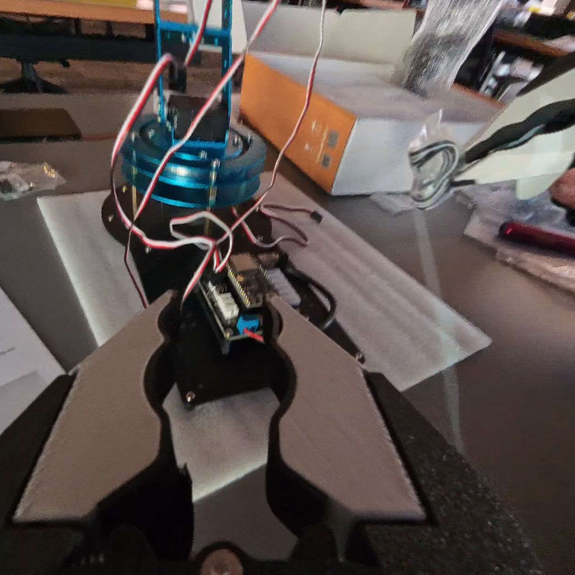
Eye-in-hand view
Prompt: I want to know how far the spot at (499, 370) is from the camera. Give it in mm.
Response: 310 millimetres.

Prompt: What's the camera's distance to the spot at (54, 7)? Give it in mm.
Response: 937 millimetres.

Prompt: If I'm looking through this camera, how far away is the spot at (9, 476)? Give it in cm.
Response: 6 centimetres.

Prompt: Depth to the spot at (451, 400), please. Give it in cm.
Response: 27 centimetres.

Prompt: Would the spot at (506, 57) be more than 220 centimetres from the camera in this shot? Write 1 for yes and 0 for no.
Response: 1

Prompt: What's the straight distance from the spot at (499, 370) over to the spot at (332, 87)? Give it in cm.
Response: 49 centimetres.

